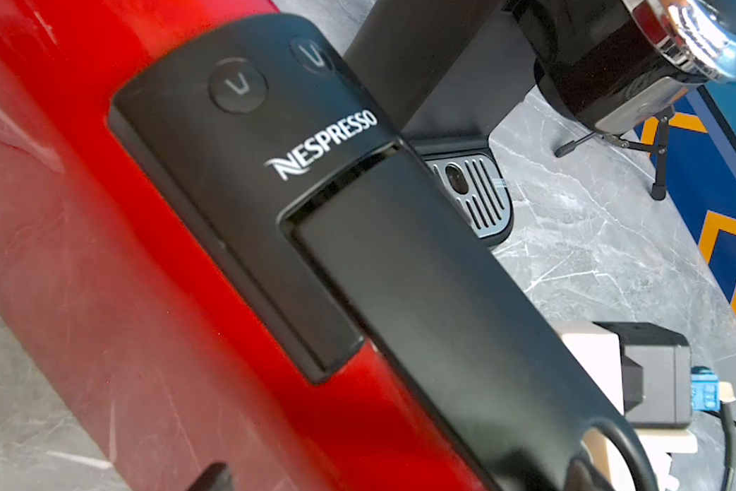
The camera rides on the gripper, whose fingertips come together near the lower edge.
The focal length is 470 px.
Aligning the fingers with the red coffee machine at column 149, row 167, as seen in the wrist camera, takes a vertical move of 5.2 cm up.
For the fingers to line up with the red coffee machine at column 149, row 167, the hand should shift 5.2 cm left.
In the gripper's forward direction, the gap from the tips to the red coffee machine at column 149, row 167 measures 3.0 cm.
